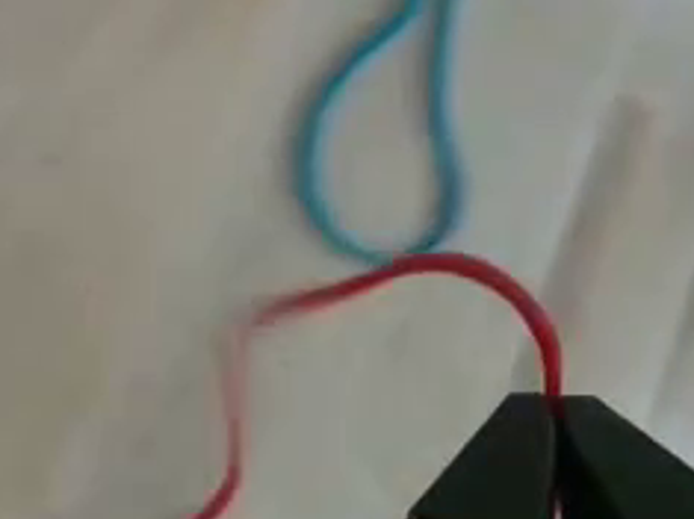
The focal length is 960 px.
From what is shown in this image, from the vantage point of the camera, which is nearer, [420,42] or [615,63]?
[420,42]

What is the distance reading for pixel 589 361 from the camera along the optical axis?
232mm

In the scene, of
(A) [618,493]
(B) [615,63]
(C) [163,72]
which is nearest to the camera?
(A) [618,493]

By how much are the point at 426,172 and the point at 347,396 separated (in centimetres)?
5.3

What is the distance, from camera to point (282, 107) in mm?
203

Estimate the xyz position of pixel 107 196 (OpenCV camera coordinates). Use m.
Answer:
(-0.044, -0.012, 0.191)

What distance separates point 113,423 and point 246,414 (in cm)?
2.6

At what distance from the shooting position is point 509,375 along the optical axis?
22.3 centimetres

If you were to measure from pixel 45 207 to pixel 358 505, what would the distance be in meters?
0.088

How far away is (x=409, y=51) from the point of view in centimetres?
21.4

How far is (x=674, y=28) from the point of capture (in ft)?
0.798

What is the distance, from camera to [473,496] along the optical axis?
0.252ft

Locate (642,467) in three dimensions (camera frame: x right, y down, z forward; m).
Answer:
(0.026, 0.019, 0.082)

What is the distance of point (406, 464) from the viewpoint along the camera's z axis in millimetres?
213

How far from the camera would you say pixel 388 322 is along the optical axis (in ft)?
0.696

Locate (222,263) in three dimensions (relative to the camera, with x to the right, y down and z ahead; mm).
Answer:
(-24, 1, 199)

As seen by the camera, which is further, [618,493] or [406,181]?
[406,181]

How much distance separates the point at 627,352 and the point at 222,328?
0.103 meters

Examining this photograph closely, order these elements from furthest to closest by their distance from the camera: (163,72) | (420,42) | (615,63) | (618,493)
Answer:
(615,63), (420,42), (163,72), (618,493)

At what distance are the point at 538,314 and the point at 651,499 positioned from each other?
153 mm

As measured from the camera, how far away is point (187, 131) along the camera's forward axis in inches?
7.73

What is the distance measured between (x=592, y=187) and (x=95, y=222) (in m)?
0.116

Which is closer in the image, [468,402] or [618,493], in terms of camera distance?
[618,493]
